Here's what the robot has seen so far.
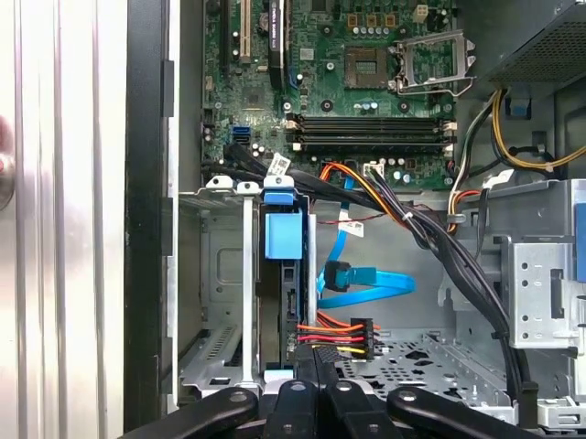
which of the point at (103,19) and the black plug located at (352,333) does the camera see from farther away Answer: I think the point at (103,19).
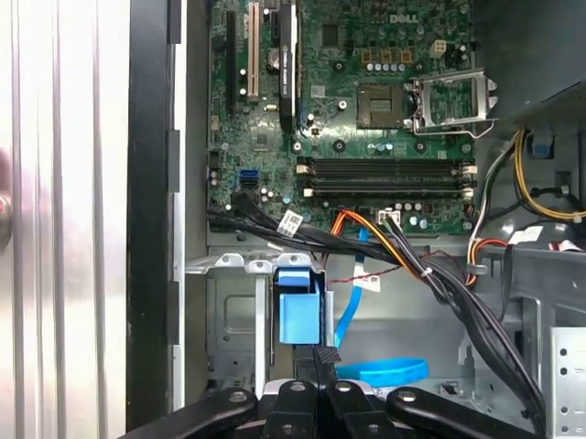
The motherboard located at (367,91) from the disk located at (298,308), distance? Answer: Looks like 9.0 inches.
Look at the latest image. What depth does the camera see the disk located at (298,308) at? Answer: Roughly 7.6 inches.
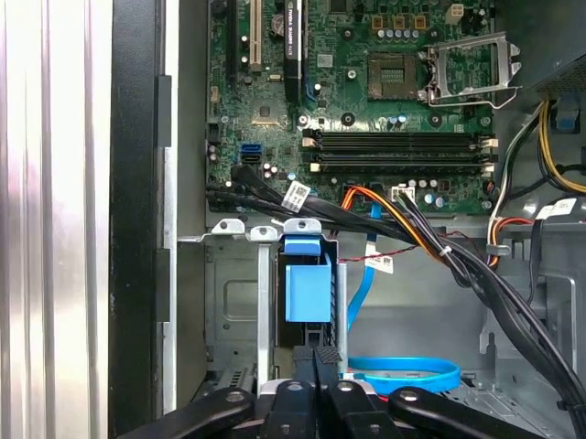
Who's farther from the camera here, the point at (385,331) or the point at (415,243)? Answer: The point at (385,331).
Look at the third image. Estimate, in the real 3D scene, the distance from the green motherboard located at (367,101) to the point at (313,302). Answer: I get 8.2 inches.
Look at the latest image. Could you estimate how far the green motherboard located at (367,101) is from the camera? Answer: That's 12.3 inches.
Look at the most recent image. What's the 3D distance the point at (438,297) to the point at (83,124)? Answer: Best guess: 14.1 inches.
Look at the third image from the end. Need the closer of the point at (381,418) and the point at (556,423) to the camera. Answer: The point at (381,418) is nearer the lens.
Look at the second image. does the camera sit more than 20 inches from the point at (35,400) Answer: no
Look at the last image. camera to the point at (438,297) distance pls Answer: Its depth is about 12.9 inches.
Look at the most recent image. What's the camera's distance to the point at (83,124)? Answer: 13.0 inches or so.
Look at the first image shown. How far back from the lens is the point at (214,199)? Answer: 10.1 inches.
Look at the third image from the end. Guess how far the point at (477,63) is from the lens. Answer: The point at (477,63) sits about 12.7 inches away.
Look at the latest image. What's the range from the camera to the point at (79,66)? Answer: Roughly 13.1 inches from the viewpoint.
